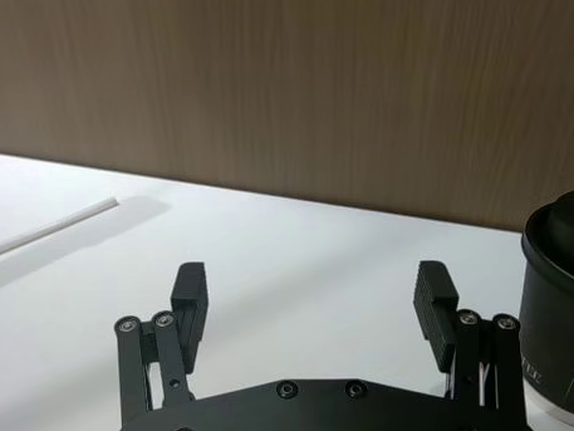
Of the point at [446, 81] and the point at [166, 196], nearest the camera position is the point at [446, 81].
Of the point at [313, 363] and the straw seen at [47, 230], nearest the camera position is the point at [313, 363].
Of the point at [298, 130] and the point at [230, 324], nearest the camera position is the point at [230, 324].
